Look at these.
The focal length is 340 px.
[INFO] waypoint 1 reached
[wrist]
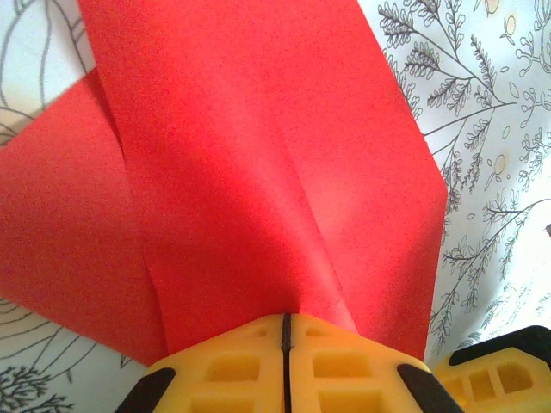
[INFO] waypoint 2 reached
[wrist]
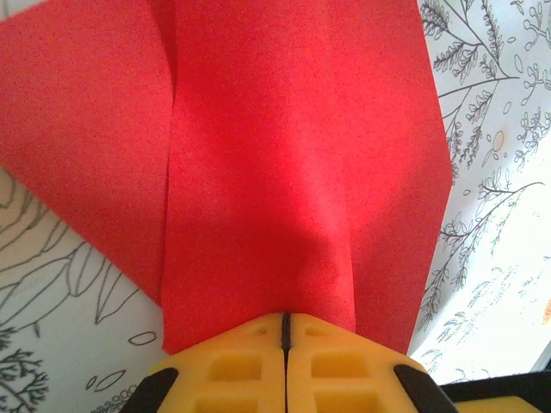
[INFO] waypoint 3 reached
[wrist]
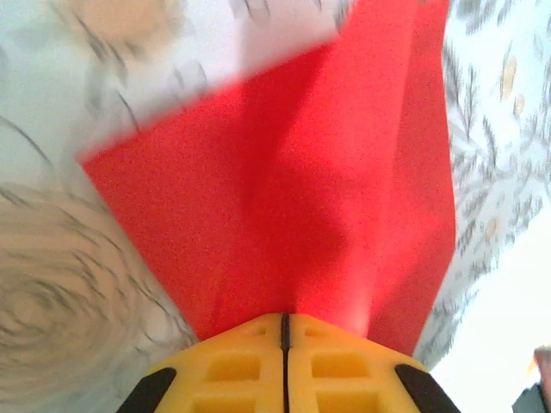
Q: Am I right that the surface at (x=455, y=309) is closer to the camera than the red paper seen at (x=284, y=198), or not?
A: no
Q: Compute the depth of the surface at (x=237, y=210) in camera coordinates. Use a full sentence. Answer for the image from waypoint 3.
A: The surface at (x=237, y=210) has a depth from the camera of 7.3 cm.
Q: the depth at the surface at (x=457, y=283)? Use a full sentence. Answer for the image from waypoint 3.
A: Along the camera's viewing axis, the surface at (x=457, y=283) is 15.2 cm out.
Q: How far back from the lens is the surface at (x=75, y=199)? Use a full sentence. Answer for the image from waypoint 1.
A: Seen from the camera, the surface at (x=75, y=199) lies at a depth of 6.0 cm.
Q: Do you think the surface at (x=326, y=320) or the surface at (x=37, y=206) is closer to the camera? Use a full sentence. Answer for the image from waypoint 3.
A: The surface at (x=326, y=320) and the surface at (x=37, y=206) differ in depth, and the closer of them is the surface at (x=37, y=206).
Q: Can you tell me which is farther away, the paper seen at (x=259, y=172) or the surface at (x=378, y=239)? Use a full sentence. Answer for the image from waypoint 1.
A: As for the paper seen at (x=259, y=172) and the surface at (x=378, y=239), the farther away is the surface at (x=378, y=239).
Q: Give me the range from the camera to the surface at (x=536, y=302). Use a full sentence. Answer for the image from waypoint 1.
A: As far as I can tell, the surface at (x=536, y=302) is 20.7 cm from the camera.
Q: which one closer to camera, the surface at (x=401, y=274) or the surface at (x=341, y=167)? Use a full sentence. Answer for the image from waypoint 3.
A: Of the surface at (x=401, y=274) and the surface at (x=341, y=167), the camera is closer to the surface at (x=341, y=167).
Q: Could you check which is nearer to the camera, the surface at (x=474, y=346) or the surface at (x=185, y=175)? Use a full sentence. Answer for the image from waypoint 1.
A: Of the two, the surface at (x=474, y=346) and the surface at (x=185, y=175), the one nearest the camera is the surface at (x=185, y=175).
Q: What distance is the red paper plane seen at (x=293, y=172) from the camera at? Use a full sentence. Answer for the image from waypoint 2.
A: The camera sees the red paper plane seen at (x=293, y=172) at a depth of 7.7 cm.
